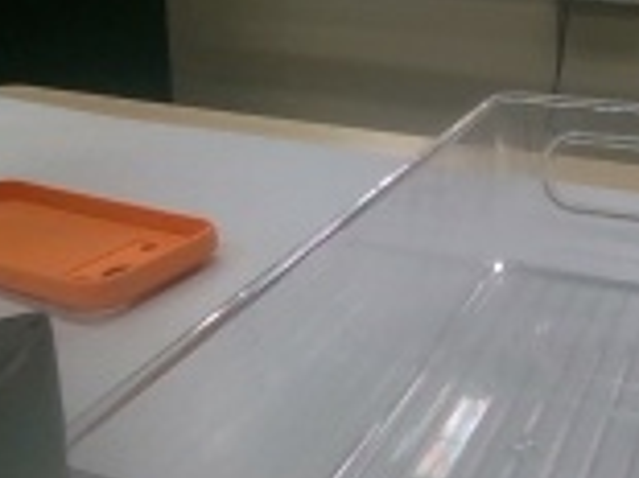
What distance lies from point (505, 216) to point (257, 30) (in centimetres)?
151.0

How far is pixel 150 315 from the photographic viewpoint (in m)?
0.35

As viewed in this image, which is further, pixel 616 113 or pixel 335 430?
pixel 616 113

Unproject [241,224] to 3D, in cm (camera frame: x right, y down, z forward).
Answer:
(-3.6, -0.6, 43.3)

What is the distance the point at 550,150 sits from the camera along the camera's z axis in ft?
1.14

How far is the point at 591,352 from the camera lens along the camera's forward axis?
304 mm

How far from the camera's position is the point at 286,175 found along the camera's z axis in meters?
0.49

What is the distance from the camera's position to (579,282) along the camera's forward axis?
35.4 centimetres

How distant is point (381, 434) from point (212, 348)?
9.9 centimetres

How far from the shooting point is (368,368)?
0.879 ft

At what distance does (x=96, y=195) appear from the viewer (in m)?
0.44

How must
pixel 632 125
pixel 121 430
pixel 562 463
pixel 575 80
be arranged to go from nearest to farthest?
pixel 121 430 < pixel 562 463 < pixel 632 125 < pixel 575 80

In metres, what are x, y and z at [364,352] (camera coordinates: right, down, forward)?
(0.014, 0.034, 0.263)

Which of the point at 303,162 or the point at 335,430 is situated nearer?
the point at 335,430

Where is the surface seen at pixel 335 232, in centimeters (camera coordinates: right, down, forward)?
(0.5, -0.1, 23.1)

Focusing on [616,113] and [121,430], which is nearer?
[121,430]

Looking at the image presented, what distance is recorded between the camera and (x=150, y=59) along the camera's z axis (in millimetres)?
1536

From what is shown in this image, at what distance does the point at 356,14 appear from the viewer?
1700 mm

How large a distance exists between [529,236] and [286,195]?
14.4cm

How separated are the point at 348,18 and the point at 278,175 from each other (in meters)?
1.27

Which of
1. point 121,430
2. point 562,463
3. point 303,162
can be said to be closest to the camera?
point 121,430

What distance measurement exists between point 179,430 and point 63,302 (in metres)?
0.19

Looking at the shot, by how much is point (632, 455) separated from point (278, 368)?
11.2 centimetres
